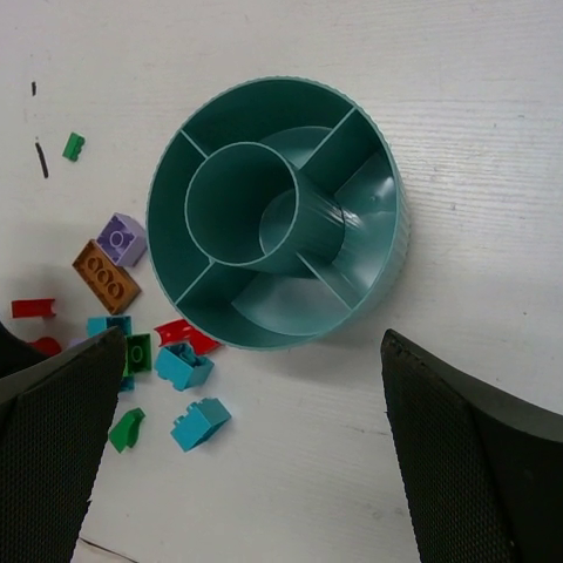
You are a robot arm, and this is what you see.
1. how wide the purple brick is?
About 39 millimetres across.
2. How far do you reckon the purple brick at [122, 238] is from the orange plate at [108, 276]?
Straight line: 38 millimetres.
